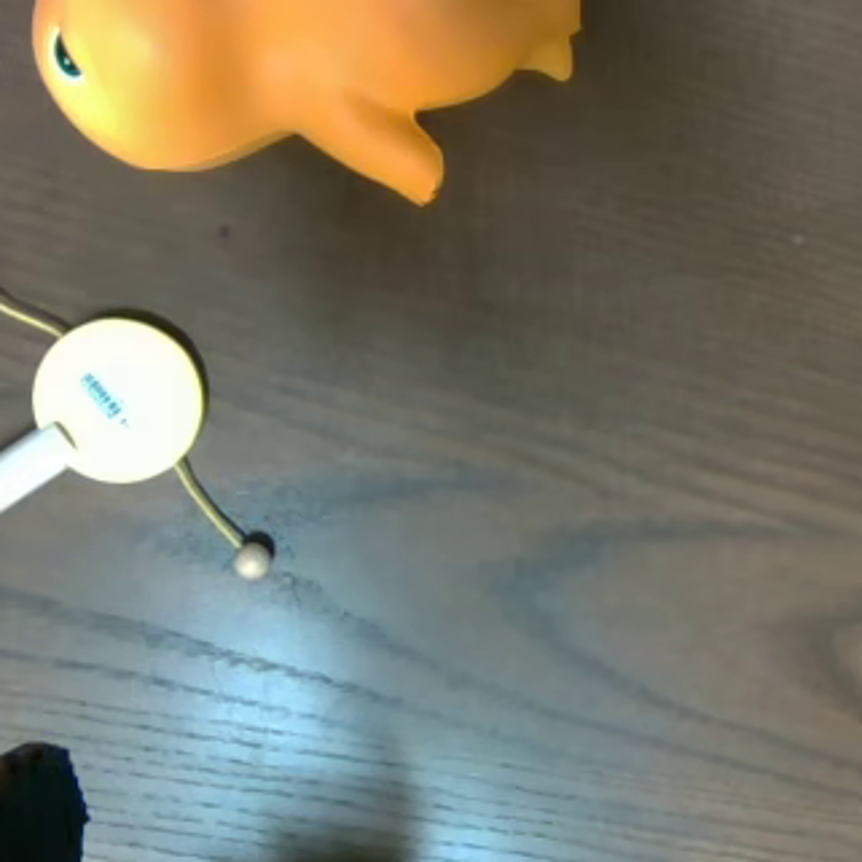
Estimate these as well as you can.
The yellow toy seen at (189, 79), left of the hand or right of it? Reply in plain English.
I'd say left.
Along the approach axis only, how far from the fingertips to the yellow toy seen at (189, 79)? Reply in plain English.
It's 0.161 metres.
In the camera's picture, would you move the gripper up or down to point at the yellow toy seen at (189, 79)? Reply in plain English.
Needs to go up.
